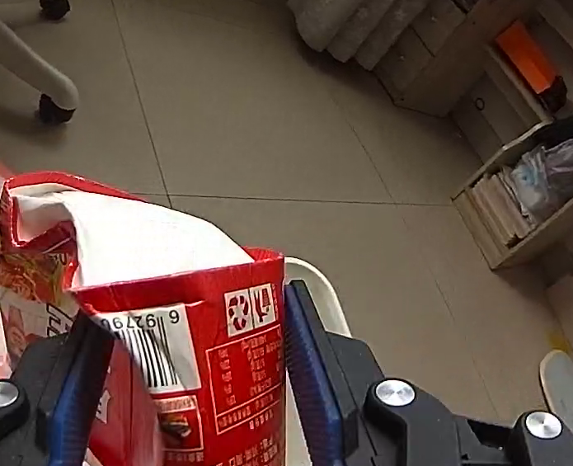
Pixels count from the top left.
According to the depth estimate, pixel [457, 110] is 72 inches from the camera.
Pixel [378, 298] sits 39 inches from the camera.
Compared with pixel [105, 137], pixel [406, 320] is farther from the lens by 7 inches.
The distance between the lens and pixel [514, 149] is 50 inches.
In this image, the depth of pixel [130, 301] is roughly 3 inches.
